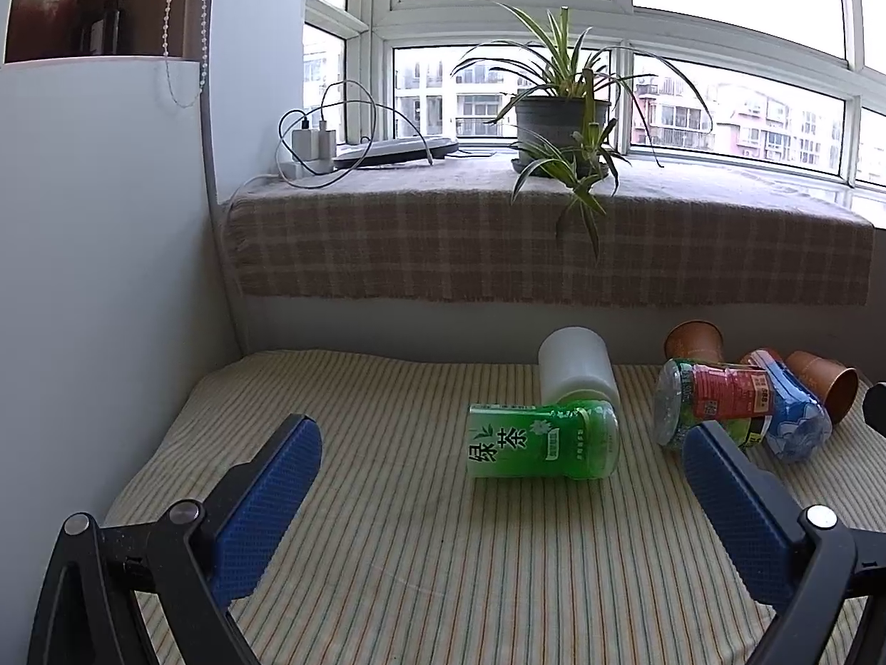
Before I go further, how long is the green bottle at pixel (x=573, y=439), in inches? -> about 4.5 inches
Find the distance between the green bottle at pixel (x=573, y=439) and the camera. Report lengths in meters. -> about 0.311 meters
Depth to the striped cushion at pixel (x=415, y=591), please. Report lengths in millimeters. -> about 239 millimeters
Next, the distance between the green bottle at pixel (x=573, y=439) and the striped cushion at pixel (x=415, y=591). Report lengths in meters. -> about 0.159 meters
